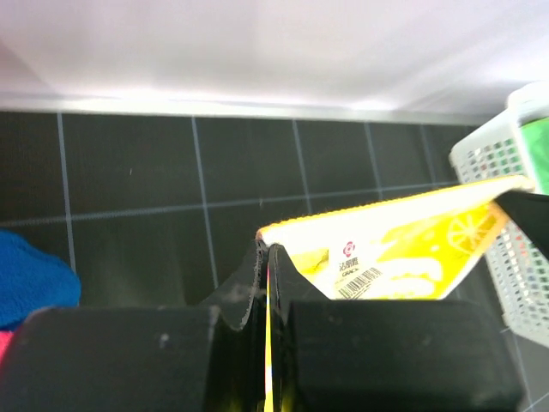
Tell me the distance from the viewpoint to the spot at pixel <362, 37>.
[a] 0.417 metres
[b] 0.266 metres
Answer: b
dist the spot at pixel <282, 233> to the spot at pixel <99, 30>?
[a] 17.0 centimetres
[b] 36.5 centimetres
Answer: a
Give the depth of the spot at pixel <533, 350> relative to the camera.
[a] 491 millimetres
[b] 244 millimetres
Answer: a
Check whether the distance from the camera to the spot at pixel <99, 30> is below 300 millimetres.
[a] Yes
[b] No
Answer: a
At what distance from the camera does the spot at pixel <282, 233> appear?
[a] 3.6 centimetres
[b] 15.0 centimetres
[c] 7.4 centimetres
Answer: b
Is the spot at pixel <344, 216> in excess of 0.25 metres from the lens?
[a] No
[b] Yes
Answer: a
